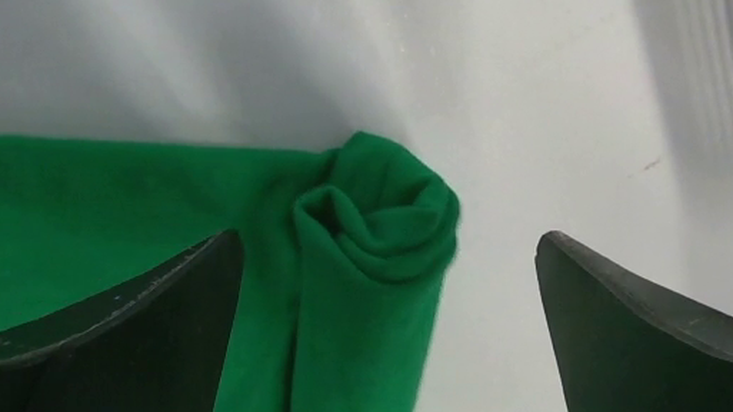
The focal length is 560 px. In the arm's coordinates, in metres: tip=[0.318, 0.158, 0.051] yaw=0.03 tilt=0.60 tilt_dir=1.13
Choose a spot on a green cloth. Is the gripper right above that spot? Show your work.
Green cloth: pixel (42, 221)
Going straight down, the gripper lands at: (376, 224)
Error right in the picture ≈ -0.091 m
Error up in the picture ≈ 0.005 m
Picture right, in the arm's axes = (cos(yaw), sin(yaw)) = (cos(0.03), sin(0.03)) = (1.000, 0.030)
Picture up, in the arm's axes = (-sin(yaw), cos(yaw)) = (-0.030, 1.000)
Move = error right * picture right + error up * picture up = -0.091 * (1.000, 0.030) + 0.005 * (-0.030, 1.000) = (-0.091, 0.002) m
Goal = tip + move = (0.318, 0.158) + (-0.091, 0.002) = (0.227, 0.160) m
Distance to move = sqrt((-0.091)^2 + 0.002^2) = 0.091 m
Lined up (within 0.02 m)? 0.091 >= 0.02, so no
